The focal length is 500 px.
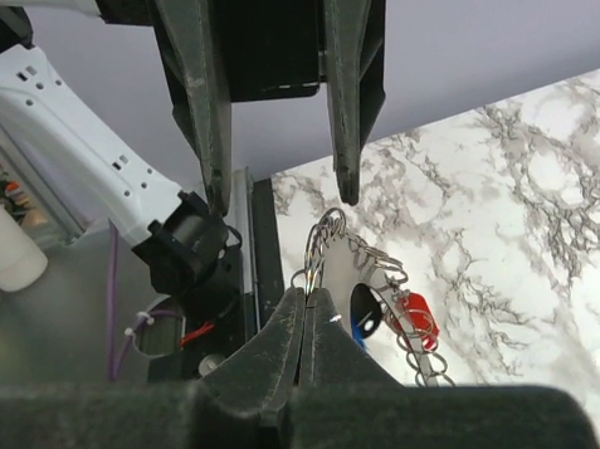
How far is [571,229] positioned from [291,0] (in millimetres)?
454

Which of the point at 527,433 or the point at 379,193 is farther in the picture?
the point at 379,193

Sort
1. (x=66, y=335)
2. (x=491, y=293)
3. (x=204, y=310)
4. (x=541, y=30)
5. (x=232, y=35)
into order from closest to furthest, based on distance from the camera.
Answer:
(x=232, y=35) → (x=491, y=293) → (x=204, y=310) → (x=66, y=335) → (x=541, y=30)

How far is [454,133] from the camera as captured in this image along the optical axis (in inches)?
28.25

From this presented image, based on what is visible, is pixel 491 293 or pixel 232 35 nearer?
pixel 232 35

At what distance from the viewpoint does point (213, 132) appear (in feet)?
0.471

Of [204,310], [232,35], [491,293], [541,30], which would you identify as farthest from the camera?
[541,30]

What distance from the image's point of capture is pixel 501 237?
0.539 meters

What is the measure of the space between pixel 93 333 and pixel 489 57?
27.05 inches

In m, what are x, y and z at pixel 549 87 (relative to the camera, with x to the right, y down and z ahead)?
(0.380, -0.209, 0.733)

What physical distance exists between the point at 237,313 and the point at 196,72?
0.450m

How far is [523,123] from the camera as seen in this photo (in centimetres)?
68.4

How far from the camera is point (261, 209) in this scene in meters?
0.723

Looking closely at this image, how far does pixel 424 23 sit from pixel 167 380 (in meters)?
0.585

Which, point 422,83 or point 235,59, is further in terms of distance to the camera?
point 422,83

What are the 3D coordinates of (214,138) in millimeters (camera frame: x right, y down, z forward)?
(-24, -24, 144)

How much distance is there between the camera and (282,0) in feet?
0.599

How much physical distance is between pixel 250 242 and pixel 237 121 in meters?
0.208

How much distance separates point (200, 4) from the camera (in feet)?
0.487

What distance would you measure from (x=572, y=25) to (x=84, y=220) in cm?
82.5

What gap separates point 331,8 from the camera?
5.81 inches

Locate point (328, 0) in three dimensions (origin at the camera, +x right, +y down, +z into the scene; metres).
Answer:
(0.009, -0.067, 0.149)

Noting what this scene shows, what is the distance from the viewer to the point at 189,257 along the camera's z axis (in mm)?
488
